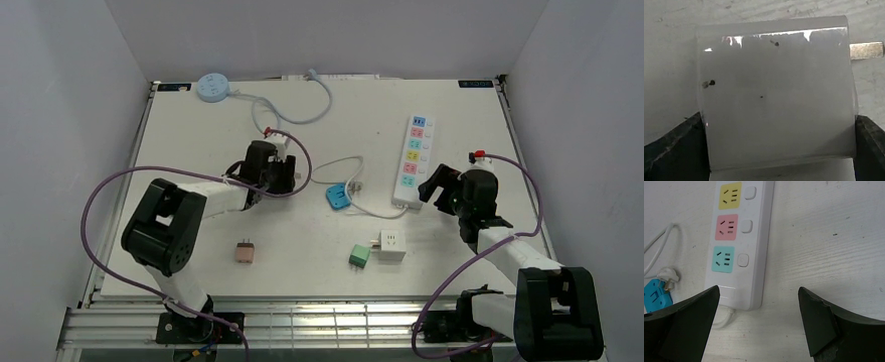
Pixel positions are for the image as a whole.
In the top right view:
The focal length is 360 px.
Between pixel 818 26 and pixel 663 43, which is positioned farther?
pixel 663 43

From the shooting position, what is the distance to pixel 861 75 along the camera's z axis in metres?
0.16

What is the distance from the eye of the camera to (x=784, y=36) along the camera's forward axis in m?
0.13

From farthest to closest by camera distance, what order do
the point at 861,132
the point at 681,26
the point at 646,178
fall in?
the point at 681,26 → the point at 861,132 → the point at 646,178

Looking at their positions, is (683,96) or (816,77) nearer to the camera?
(816,77)

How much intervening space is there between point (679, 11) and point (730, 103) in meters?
0.05

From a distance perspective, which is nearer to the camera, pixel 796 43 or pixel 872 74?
pixel 796 43

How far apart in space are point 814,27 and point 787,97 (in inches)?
1.06

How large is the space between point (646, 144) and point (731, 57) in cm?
6.1

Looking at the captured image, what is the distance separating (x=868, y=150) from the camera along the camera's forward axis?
101 mm

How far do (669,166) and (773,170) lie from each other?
0.08m

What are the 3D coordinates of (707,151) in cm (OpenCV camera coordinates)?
(-1.9, 2.0, 12.4)

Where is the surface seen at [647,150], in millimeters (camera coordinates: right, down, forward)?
(-32, 17, 104)

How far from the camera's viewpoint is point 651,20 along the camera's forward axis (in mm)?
155

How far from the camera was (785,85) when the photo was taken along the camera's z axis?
130mm

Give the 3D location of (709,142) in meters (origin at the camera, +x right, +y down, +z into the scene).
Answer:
(-0.019, 0.018, 0.130)

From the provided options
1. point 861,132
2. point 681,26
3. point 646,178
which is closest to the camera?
point 646,178

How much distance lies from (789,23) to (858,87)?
0.160 ft

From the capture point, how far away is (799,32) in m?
0.13

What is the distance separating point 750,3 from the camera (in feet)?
0.51

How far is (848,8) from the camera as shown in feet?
0.51

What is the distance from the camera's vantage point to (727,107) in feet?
0.43

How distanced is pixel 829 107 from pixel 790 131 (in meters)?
0.02
